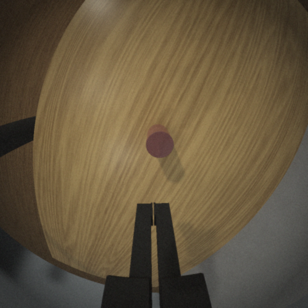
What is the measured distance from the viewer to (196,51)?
0.524 feet

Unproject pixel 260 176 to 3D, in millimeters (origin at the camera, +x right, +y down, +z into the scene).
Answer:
(247, 53, 244)

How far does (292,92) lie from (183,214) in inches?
15.12

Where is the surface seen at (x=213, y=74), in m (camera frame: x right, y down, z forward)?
(0.092, -0.123, 0.173)

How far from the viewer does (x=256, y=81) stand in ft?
0.565

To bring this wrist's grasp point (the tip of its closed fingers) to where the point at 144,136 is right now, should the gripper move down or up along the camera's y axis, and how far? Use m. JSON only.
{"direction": "up", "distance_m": 0.074}

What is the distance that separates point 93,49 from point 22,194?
210.6cm

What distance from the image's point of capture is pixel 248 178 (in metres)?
0.243

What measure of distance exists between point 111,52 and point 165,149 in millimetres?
166

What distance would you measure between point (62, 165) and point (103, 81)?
0.174 metres

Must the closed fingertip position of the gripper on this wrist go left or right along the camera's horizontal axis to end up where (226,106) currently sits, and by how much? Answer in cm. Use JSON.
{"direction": "right", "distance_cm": 11.9}

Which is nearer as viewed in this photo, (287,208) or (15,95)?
(287,208)

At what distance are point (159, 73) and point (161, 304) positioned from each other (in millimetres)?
231

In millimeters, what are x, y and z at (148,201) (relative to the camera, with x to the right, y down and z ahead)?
(-11, 91, 255)

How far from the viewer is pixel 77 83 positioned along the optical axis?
0.173 m

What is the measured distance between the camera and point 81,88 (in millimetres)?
177

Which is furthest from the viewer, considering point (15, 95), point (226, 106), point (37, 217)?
point (37, 217)

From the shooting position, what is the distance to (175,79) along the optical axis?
0.581 ft

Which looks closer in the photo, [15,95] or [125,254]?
[125,254]

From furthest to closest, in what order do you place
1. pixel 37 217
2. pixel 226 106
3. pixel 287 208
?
pixel 37 217, pixel 287 208, pixel 226 106

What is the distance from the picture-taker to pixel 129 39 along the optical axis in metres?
0.152

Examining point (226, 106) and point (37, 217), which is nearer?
point (226, 106)

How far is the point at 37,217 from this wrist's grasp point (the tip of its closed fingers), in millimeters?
2273

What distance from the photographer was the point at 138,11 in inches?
5.15

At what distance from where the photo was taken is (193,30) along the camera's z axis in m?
0.145

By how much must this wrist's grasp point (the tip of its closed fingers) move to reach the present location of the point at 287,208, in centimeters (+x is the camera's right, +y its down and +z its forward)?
(46.3, 14.2, 16.9)

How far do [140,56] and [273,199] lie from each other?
1.976 ft
